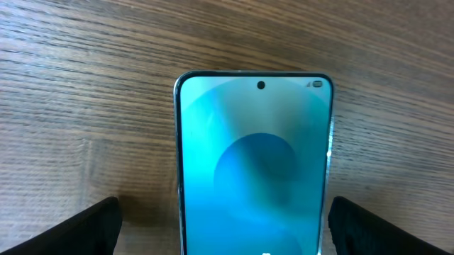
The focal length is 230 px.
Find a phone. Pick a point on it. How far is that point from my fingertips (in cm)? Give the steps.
Where the fingertips would meet: pixel (225, 209), depth ≈ 9.5 cm
Phone: pixel (254, 120), depth ≈ 9.2 cm
Forward = object depth − fingertip depth = 9.2 − 9.5 = -0.3 cm
Right of the fingertips ≈ 1.2 cm
Down from the fingertips ≈ -3.7 cm
Distance = √(forward² + right² + down²) = √((-0.3)² + 1.2² + (-3.7)²) = 3.9 cm
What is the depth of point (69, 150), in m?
0.092
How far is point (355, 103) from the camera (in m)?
0.118
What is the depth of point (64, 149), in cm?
9.1
